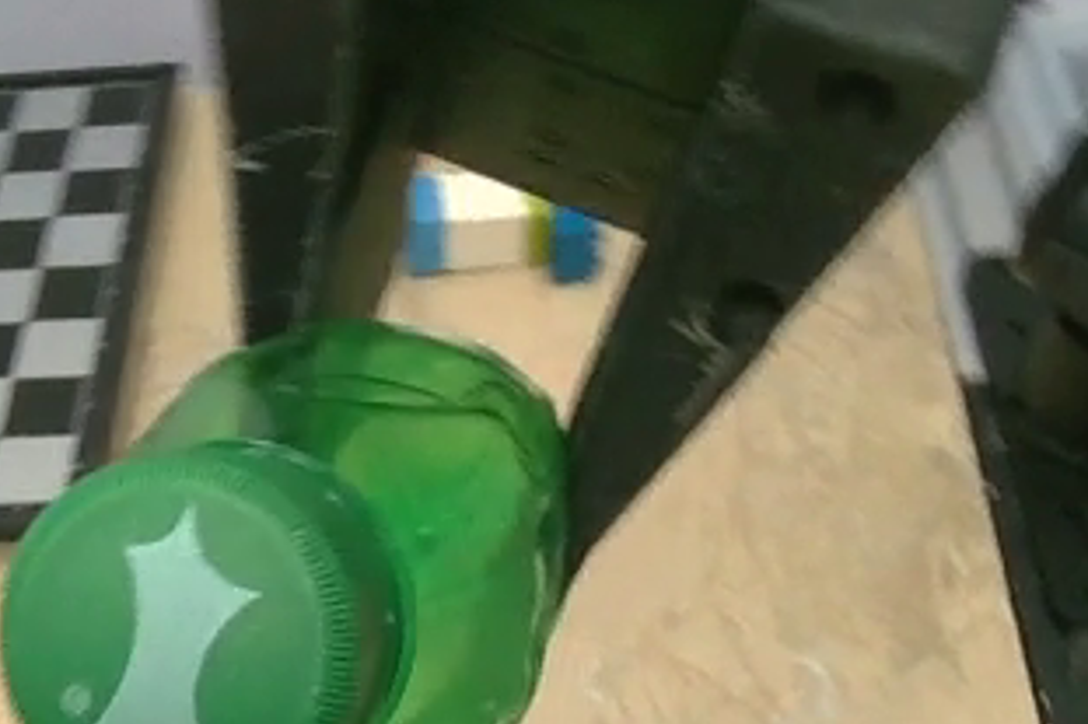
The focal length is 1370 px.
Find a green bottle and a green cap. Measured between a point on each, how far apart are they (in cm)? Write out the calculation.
Green bottle: at (285, 613), depth ~ 10.0 cm
Green cap: at (201, 603), depth ~ 10.1 cm
Offset across the image ~ 0.6 cm
Depth offset = 10.1 - 10.0 = 0.1 cm
Straight-line distance = sqrt(offset across the image**2 + depth offset**2) = sqrt(0.6**2 + 0.1**2) = 0.6 cm
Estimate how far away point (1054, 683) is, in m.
0.50
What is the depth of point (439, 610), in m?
0.13
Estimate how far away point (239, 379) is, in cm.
15.9
